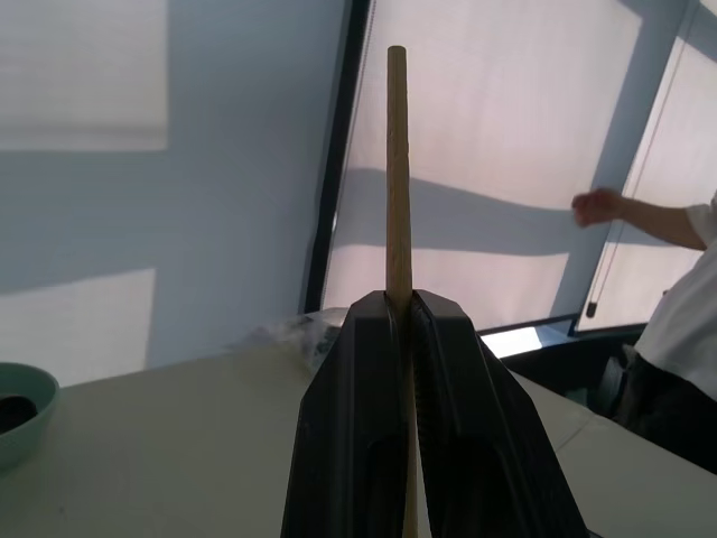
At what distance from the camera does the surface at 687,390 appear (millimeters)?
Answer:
868
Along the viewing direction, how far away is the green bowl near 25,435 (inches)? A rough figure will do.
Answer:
14
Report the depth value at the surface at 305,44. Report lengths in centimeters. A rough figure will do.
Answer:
80
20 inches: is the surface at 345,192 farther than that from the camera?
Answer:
Yes.
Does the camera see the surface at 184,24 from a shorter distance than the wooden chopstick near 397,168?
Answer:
No.
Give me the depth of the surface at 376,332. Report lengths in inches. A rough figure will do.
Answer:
3
